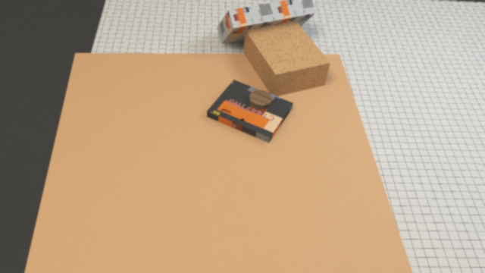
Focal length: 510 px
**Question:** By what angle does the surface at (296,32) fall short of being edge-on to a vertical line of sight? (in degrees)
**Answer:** 90°.

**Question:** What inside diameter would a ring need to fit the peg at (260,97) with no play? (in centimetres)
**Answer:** 3.0 cm.

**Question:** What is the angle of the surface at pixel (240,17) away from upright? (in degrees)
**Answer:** 54°.

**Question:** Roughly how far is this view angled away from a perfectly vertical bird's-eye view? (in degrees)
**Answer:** 44°.

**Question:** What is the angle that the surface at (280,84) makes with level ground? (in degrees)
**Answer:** 90°.

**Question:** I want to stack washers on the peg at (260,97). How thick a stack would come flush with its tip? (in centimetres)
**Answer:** 0.8 cm.

